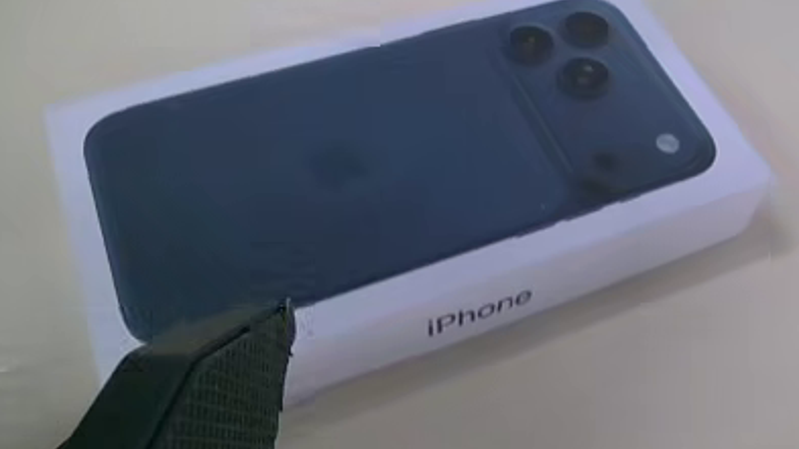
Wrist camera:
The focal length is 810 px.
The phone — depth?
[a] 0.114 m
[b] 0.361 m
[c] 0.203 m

c

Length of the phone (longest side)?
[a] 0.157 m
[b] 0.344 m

a

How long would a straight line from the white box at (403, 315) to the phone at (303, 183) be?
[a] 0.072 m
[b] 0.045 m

b

